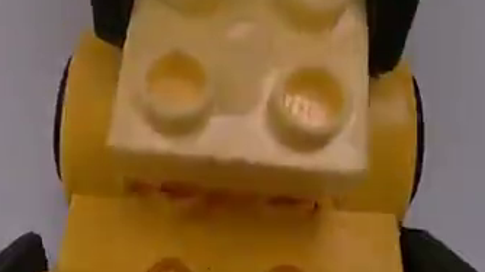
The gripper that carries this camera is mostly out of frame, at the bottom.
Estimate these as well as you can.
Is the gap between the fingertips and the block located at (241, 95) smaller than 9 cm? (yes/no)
Yes
